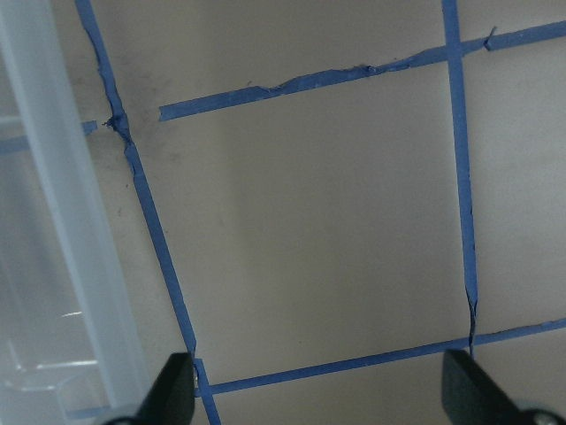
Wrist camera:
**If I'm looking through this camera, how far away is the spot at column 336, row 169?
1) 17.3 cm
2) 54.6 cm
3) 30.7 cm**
3)

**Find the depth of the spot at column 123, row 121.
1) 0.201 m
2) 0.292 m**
2)

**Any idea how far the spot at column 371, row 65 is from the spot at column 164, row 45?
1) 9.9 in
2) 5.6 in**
2)

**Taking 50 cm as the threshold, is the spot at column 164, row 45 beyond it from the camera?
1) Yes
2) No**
2)

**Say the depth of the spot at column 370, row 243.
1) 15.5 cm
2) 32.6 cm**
2)

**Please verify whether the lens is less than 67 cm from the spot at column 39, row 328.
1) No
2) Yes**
2)

